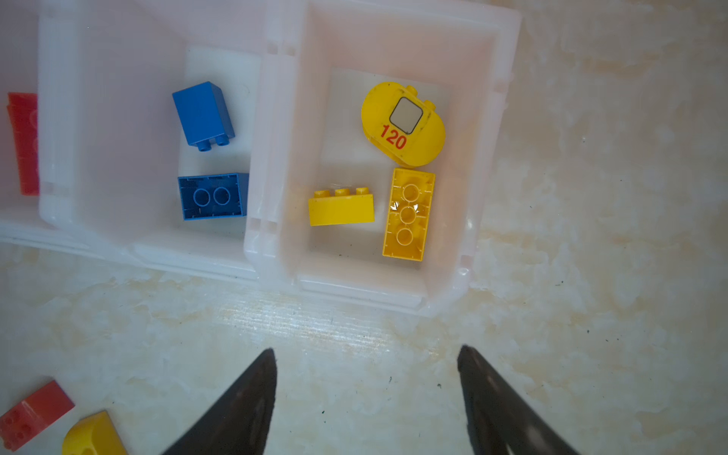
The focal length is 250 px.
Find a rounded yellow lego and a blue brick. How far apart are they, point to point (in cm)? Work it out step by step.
Rounded yellow lego: at (403, 125), depth ≈ 17.9 cm
Blue brick: at (198, 101), depth ≈ 19.7 cm
Difference in the image plane ≈ 15.8 cm
Depth difference = 19.7 − 17.9 = 1.8 cm
Straight-line distance = √(difference in the image plane² + depth difference²) = √(15.8² + 1.8²) = 15.9 cm
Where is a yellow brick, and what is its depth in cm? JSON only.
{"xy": [92, 438], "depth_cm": 23.6}
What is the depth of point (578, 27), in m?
0.200
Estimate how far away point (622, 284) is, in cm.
22.1
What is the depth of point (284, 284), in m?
0.180
